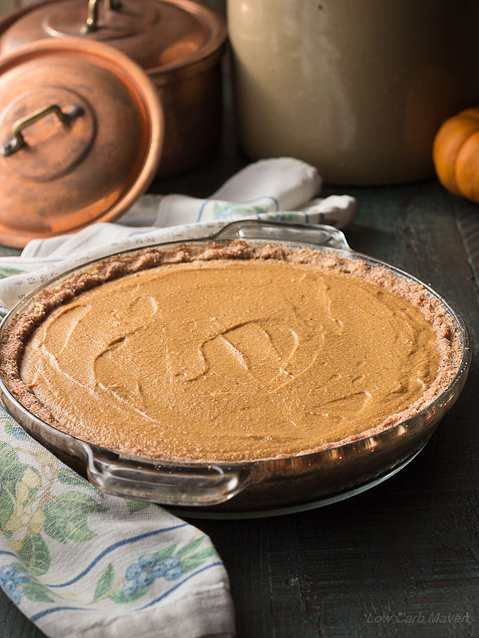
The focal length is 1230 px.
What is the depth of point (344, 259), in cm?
88.5
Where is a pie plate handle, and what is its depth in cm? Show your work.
Position in the image: (165, 480)
Edge pixels: (87, 472), (242, 489)
Size in pixels = √((242 - 87)² + (489 - 472)²) = 156 px
Physical size ≈ 8.2 cm
Depth = focal length × physical size / size in pixels = 1230 × 8.2 / 156 = 64.7 cm
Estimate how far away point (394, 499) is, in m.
0.723
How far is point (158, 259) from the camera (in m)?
0.894
